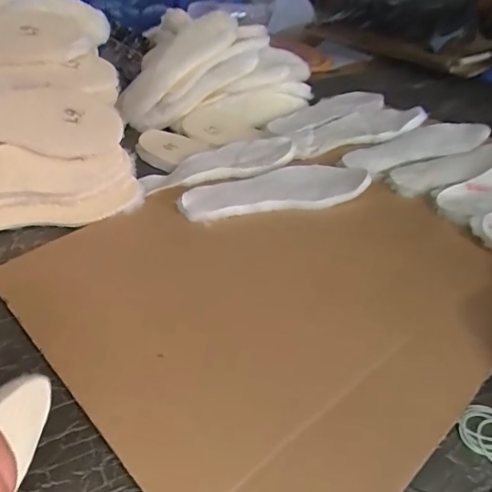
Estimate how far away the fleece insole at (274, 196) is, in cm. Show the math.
Endpoints: (178, 202), (370, 180)
True size ≈ 29.7 cm
Size in the image = √((370 − 178)² + (202 − 180)²) = 193 px
Focal length ≈ 450 px
Depth = focal length × true size ÷ size in the image = 450 × 29.7 ÷ 193 = 69.2 cm
